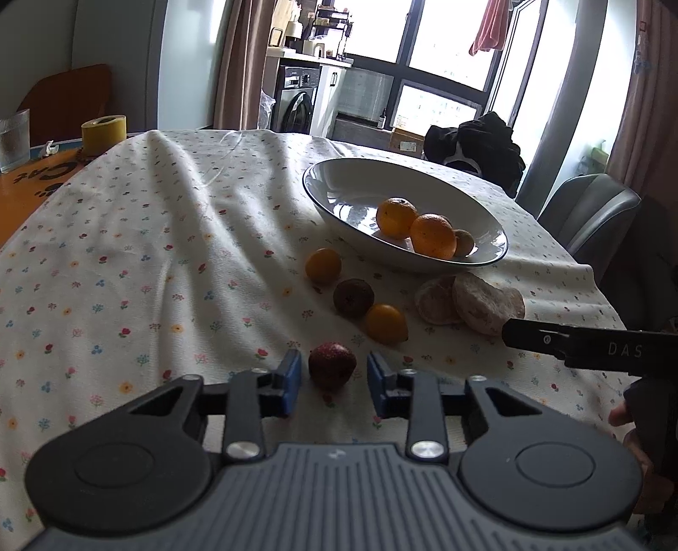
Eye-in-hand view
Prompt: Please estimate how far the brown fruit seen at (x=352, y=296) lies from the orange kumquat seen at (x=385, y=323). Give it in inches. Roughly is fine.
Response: 1 inch

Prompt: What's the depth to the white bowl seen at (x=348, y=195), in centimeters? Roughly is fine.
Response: 32 centimeters

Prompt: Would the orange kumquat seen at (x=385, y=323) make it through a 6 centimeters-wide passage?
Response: Yes

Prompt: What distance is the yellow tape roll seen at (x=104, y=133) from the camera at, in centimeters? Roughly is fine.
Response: 34 centimeters

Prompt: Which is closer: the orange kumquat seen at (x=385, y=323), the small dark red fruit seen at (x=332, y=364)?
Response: The small dark red fruit

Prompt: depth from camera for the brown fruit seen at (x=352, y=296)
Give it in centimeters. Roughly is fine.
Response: 20 centimeters

